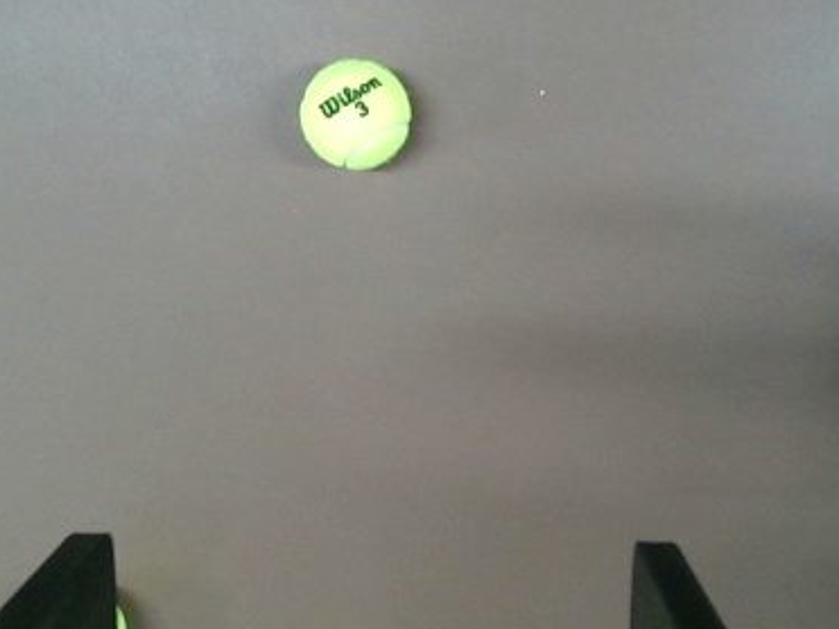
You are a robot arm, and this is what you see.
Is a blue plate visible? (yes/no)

No.

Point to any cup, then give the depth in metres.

Not in frame.

